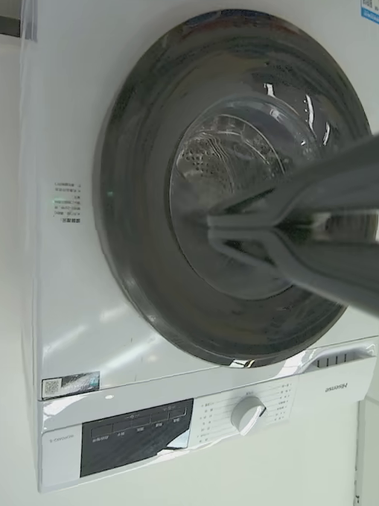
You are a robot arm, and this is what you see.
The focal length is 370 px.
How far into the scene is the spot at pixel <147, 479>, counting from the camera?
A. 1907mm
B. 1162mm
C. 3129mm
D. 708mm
B

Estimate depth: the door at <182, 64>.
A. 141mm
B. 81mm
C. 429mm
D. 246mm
C

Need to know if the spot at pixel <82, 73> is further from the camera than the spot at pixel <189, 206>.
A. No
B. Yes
A

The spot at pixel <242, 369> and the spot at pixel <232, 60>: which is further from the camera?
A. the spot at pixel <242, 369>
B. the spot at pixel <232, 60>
A

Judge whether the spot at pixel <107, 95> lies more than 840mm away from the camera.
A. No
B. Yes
A

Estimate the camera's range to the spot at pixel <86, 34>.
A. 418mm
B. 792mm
A

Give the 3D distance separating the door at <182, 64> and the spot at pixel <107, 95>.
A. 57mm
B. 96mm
B

